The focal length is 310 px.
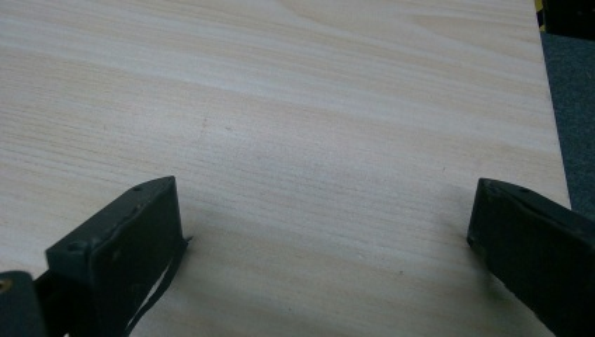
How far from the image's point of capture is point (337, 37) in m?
0.143

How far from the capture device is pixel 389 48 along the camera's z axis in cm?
14.0

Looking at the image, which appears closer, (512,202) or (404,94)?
(512,202)

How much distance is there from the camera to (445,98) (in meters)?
0.128

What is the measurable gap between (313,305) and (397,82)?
3.78 inches

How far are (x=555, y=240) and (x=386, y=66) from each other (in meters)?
0.095

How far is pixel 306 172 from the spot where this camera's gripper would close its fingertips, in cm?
0.7

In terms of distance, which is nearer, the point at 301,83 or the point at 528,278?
the point at 528,278

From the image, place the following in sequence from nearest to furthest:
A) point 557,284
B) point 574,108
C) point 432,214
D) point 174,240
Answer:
1. point 557,284
2. point 174,240
3. point 432,214
4. point 574,108

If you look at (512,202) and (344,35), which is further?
(344,35)

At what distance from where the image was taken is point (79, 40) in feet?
0.463

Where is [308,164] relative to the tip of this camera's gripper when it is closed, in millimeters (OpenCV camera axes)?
(-5, -8, 1)

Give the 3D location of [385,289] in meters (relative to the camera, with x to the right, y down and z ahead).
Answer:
(0.027, 0.038, 0.095)

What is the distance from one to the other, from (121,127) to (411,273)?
0.391ft

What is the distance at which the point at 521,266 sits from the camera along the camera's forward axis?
0.234 feet

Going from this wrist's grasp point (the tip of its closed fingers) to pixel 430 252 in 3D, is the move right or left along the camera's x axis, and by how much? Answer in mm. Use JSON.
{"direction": "right", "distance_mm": 35}

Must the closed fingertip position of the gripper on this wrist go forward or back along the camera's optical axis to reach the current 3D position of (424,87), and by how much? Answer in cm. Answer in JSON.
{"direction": "forward", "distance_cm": 1.8}

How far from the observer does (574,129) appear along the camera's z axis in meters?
0.896

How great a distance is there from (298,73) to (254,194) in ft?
0.192

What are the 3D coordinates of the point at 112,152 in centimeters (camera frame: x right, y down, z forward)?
(-6.9, -0.6, 11.5)

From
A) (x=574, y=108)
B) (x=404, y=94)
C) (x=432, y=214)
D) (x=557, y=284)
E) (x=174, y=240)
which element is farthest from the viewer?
(x=574, y=108)

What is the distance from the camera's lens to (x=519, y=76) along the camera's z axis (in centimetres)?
13.4

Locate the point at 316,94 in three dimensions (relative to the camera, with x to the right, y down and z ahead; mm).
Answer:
(8, -31, 128)

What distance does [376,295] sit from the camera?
0.308 ft

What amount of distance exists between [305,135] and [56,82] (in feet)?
0.359

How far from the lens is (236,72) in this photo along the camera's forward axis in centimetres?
13.3

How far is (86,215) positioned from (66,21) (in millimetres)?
105
